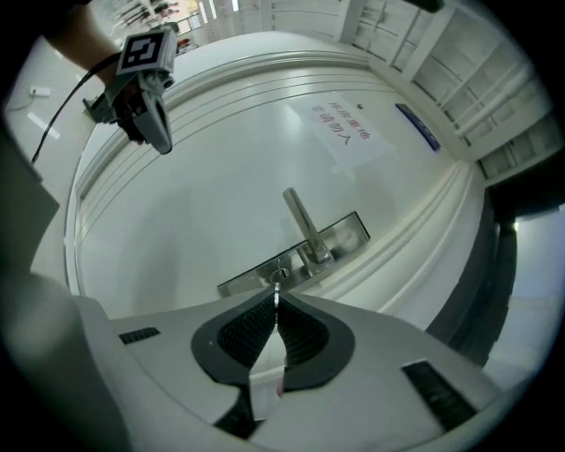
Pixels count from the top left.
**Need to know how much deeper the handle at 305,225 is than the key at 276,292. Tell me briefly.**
Roughly 10.1 centimeters.

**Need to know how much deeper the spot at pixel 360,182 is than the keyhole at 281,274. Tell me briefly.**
Roughly 4.9 centimeters.

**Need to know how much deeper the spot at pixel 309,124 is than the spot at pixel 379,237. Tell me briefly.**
Roughly 6.0 centimeters.

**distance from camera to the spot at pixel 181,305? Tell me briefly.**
About 23.5 centimeters.

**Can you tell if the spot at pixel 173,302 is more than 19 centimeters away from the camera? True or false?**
True.

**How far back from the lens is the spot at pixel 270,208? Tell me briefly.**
Maybe 28.2 centimeters.

